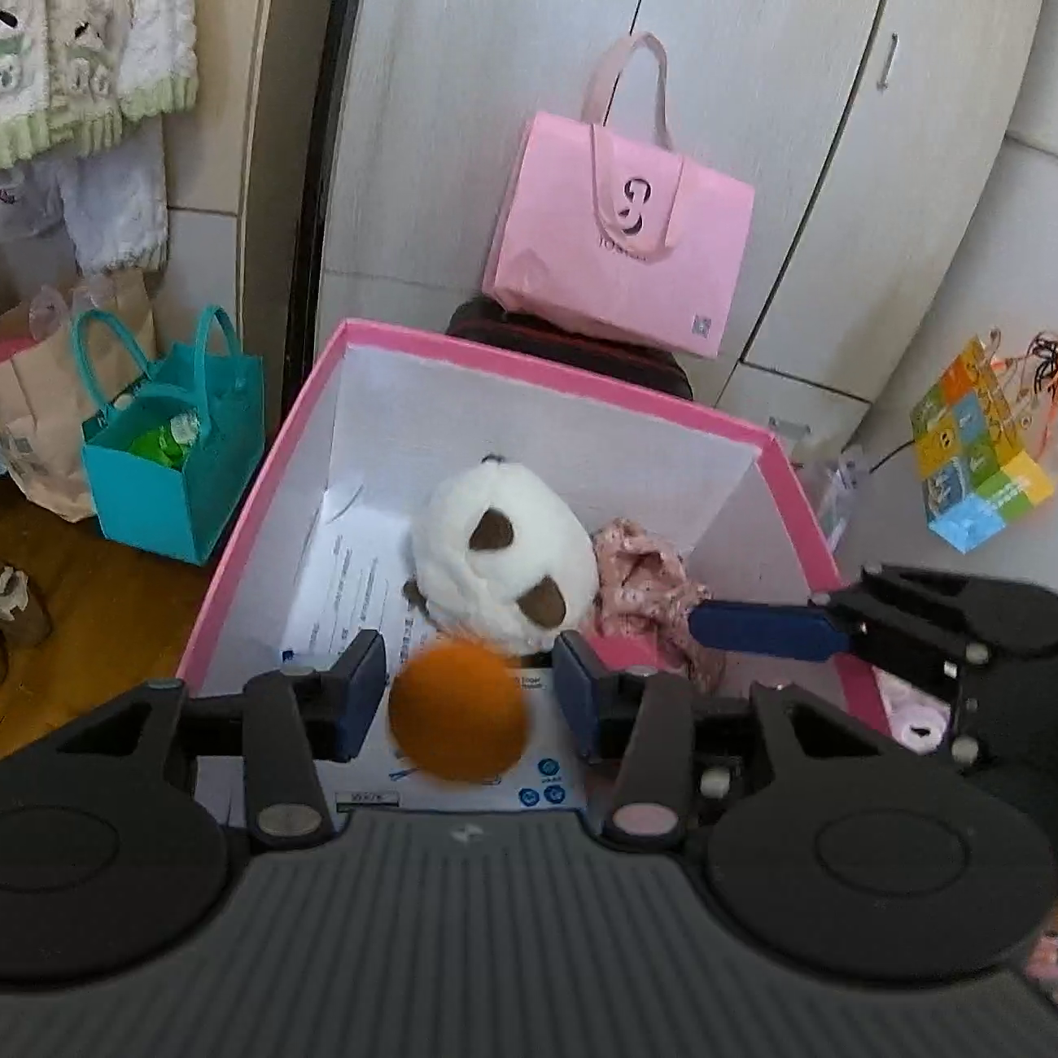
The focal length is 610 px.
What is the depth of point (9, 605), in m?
0.824
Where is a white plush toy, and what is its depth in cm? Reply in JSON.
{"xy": [503, 553], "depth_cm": 23.0}
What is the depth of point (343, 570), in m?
0.282
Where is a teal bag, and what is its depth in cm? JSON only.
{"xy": [155, 509], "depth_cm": 74.7}
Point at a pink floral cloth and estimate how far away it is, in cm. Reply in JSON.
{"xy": [648, 592], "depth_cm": 24.3}
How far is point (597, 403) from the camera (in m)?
0.256
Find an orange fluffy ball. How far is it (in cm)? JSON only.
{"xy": [457, 710], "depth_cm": 13.0}
